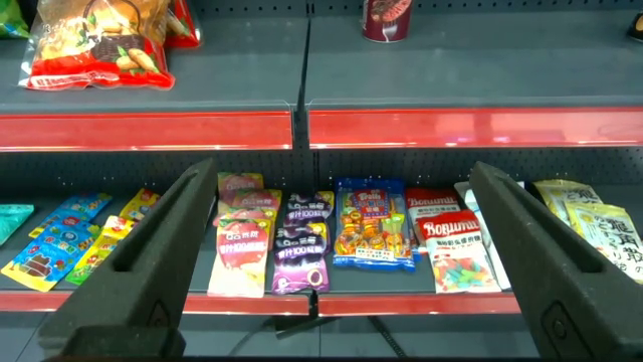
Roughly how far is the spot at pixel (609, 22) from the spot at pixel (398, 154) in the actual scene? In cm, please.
41.4 centimeters
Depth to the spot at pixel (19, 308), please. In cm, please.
72.9 centimeters
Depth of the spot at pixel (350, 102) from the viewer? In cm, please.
34.0 centimeters
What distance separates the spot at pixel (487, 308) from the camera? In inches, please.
25.1 inches
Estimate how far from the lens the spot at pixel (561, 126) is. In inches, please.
13.3 inches
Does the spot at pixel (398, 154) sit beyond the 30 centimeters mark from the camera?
yep
